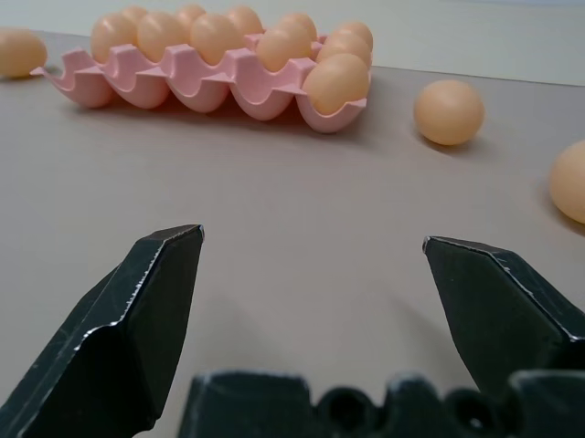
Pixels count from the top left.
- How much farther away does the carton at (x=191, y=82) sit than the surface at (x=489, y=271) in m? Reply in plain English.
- Depth difference is 0.172 meters.
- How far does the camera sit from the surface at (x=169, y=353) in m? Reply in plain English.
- 0.071 meters, roughly.
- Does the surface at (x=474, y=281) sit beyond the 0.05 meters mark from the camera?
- yep
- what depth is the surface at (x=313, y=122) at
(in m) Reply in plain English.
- Maybe 0.235 meters.
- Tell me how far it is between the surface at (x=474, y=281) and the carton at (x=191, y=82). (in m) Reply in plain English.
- Best guess: 0.225 meters.
